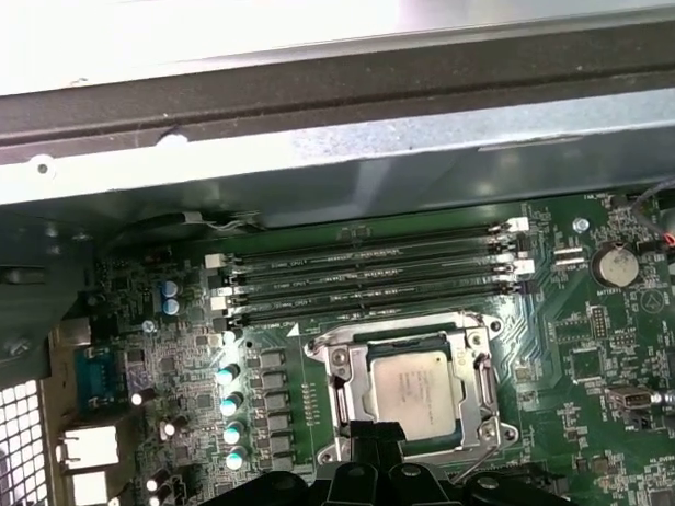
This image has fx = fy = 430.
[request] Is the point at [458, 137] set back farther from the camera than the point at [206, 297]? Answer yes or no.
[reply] no
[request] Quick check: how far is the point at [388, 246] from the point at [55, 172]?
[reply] 165 mm
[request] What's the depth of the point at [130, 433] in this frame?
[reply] 206 mm
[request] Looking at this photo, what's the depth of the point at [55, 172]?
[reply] 76 mm
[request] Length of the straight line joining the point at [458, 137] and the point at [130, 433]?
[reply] 206 mm
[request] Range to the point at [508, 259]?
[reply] 217 mm
